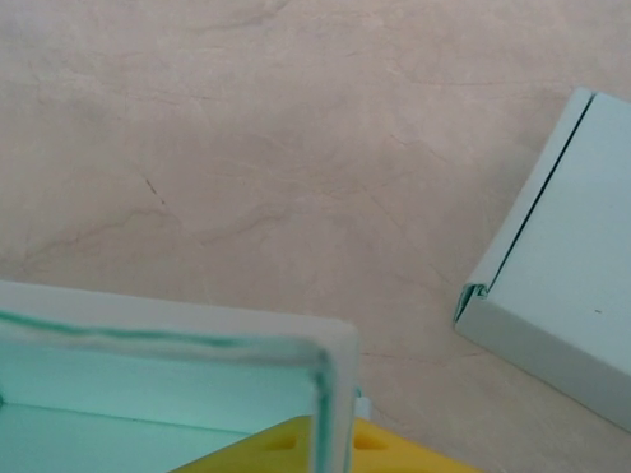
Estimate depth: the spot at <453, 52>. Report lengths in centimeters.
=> Depth: 26.8 centimeters.
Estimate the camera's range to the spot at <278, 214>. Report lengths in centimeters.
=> Maybe 23.2 centimeters.
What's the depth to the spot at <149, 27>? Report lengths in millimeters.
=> Depth: 295 millimeters.
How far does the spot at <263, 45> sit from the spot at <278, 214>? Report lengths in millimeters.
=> Best guess: 109 millimeters.
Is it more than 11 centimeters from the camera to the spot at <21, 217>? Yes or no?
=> yes
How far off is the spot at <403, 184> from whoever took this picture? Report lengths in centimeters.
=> The depth is 23.4 centimeters.
